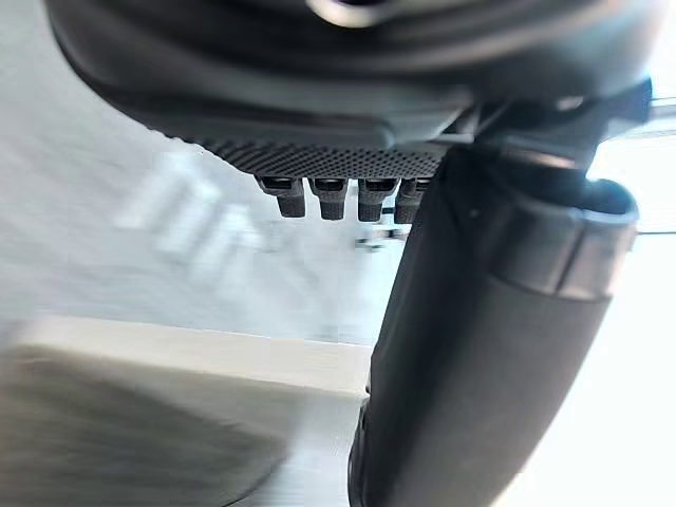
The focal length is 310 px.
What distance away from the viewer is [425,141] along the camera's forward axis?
50 millimetres

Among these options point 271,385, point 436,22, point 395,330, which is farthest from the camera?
point 271,385

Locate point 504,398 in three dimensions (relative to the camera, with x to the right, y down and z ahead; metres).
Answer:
(0.024, 0.021, 0.050)

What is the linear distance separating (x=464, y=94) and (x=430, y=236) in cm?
2.1

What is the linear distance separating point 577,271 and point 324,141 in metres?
0.042

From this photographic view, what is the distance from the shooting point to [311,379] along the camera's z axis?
362 mm

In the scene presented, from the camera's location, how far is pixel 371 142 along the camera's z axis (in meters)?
0.051

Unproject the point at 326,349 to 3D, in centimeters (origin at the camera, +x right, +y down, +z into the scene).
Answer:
(-3.4, 9.9, 38.5)

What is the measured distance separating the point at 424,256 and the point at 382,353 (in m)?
0.025

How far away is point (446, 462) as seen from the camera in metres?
0.059

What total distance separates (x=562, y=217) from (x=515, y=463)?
1.76 inches

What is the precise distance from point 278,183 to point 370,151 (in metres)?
0.065

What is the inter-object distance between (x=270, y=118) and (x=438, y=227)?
0.031m

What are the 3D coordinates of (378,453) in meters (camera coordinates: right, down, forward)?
(0.005, 0.040, 0.068)

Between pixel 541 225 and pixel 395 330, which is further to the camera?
pixel 395 330

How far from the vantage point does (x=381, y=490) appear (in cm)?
7.1

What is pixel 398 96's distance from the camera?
0.044m

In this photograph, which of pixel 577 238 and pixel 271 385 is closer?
pixel 577 238

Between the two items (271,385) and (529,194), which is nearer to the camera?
(529,194)

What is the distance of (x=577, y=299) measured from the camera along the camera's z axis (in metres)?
0.043

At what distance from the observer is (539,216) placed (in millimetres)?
41

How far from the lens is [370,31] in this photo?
0.121ft

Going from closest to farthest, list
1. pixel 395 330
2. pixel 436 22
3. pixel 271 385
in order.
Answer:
pixel 436 22 → pixel 395 330 → pixel 271 385
